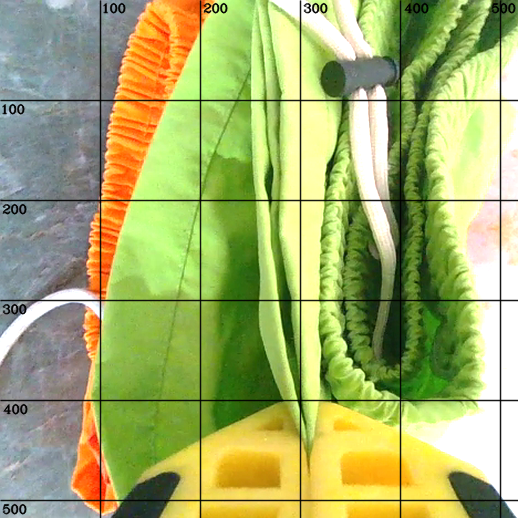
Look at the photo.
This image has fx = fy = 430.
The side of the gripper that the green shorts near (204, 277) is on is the left.
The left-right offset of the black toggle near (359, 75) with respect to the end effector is 1.1 centimetres right.
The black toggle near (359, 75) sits 10.8 centimetres from the camera.
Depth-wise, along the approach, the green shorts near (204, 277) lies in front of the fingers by 2.3 centimetres.
